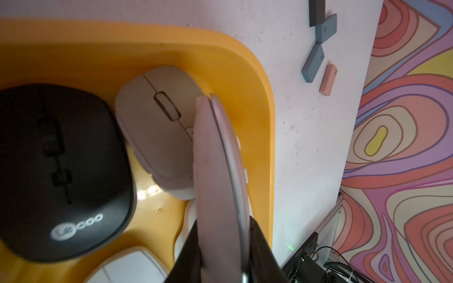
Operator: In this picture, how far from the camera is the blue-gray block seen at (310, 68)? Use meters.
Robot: 0.232 m
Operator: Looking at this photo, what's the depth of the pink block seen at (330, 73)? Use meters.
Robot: 0.274 m
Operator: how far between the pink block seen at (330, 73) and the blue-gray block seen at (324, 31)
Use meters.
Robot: 0.072 m
